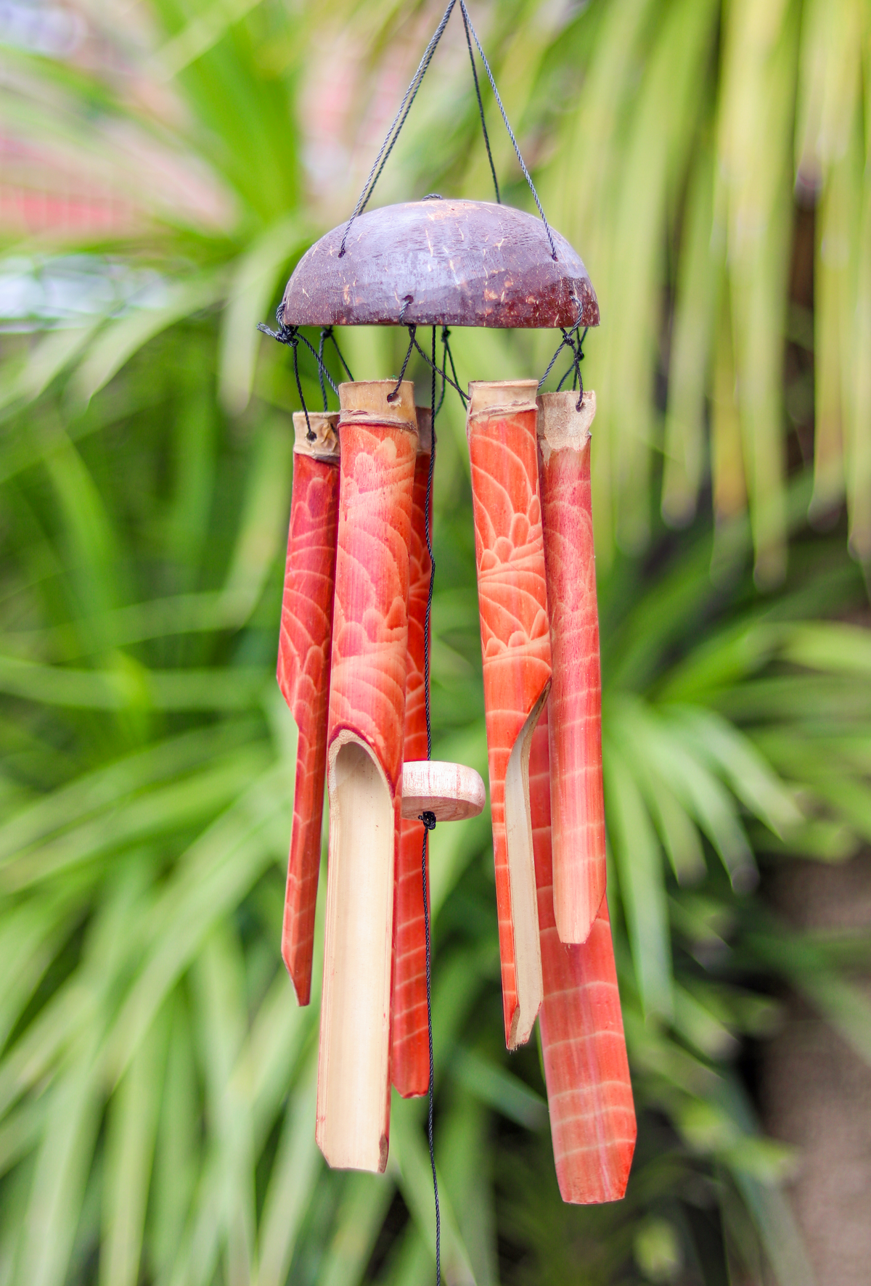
Measured end to end, the bamboo chime tube @ (367, 766) is approximately 0.29m.
As far as I can tell, the black hanging cord @ (294, 344) is 0.59m from the camera.
